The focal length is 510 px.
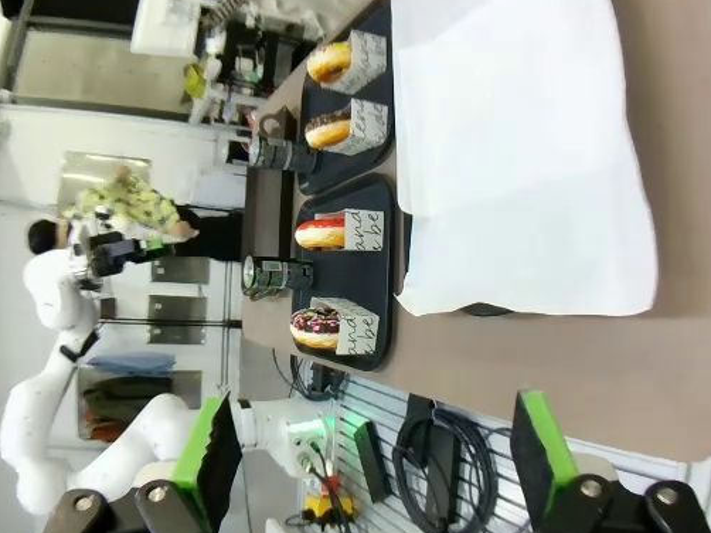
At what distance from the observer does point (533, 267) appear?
416mm

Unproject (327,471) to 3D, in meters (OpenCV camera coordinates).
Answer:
(-0.061, 0.450, 1.067)

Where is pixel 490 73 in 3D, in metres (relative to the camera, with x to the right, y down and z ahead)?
(0.128, -0.183, 0.452)

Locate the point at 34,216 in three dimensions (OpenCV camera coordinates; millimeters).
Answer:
(-2657, -416, 3664)

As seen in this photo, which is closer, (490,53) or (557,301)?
(557,301)

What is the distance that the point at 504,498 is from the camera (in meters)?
0.633

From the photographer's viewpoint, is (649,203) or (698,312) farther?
(649,203)

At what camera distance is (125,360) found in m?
3.889

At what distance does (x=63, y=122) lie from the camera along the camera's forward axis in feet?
12.361

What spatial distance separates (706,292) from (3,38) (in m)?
4.671

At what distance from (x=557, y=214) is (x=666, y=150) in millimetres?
106

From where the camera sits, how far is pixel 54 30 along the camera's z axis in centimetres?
369.9

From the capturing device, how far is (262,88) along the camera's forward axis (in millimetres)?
2857

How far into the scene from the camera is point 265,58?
2856 mm

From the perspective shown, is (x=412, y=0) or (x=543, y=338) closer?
(x=543, y=338)

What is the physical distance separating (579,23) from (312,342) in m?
0.508

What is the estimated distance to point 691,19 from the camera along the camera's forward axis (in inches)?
11.28

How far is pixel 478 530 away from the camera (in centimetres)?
66.2

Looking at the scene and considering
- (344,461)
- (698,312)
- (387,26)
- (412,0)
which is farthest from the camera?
(344,461)

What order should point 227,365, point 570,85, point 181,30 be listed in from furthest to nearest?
point 227,365 > point 181,30 > point 570,85

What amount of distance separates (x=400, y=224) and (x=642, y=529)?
1.820 ft

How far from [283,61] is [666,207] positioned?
2.930m

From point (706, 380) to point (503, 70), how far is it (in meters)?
0.317
